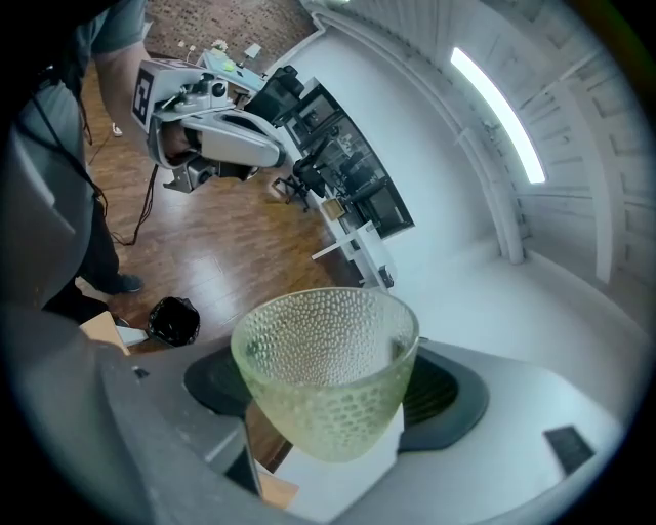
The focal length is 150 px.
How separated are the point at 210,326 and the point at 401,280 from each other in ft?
8.065

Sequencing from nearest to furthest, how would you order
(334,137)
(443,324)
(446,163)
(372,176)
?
(443,324)
(334,137)
(446,163)
(372,176)

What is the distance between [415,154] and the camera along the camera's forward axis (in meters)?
1.730

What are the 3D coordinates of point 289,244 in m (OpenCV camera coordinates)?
(-0.420, -0.159, 1.717)

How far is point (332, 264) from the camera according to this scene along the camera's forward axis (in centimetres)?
219.8

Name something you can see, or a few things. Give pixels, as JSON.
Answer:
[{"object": "bin", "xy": [171, 320]}, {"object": "cup", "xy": [326, 349]}]

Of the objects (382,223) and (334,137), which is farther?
(382,223)

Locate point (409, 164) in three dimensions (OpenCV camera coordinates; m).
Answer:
(1.144, -1.305, 1.817)

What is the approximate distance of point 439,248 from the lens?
1.932 m

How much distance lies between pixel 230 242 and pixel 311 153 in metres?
1.329

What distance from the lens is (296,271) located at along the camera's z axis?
1624 mm

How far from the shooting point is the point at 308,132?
8.278 ft

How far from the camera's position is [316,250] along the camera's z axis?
2.045m

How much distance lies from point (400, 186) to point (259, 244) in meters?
1.980

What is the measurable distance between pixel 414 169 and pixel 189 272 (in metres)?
2.693

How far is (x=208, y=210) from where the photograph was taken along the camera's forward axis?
1123 millimetres

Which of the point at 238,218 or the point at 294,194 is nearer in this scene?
the point at 238,218

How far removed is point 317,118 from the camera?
2.322m
